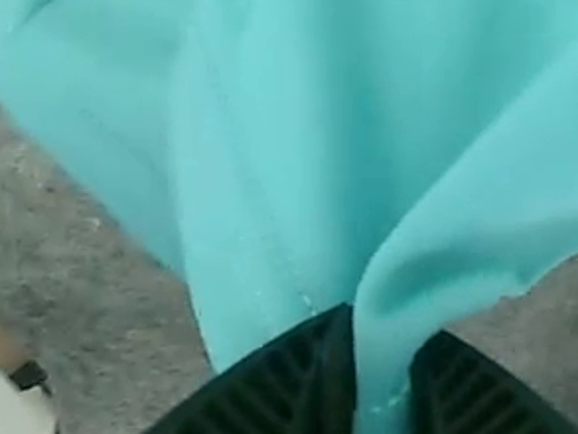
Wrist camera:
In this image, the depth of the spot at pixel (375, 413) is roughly 12.8 centimetres.
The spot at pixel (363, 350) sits 13.1 centimetres from the camera.
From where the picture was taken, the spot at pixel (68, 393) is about 25.2 centimetres away.
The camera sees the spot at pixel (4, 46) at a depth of 20.9 centimetres.
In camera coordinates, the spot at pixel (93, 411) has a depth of 25.4 centimetres.
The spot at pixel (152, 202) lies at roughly 21.5 centimetres from the camera.
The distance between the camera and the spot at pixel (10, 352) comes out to 24.6 centimetres.
